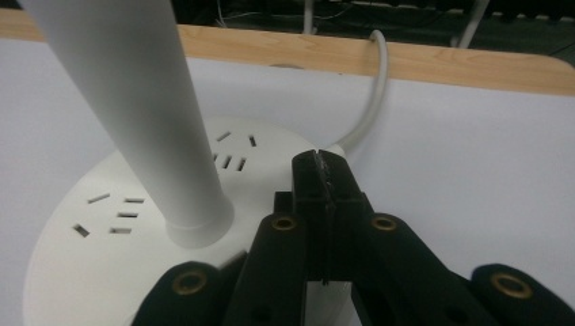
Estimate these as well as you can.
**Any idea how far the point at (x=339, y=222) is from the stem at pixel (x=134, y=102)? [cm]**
~5.5 cm

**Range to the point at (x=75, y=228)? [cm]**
~10.6 cm

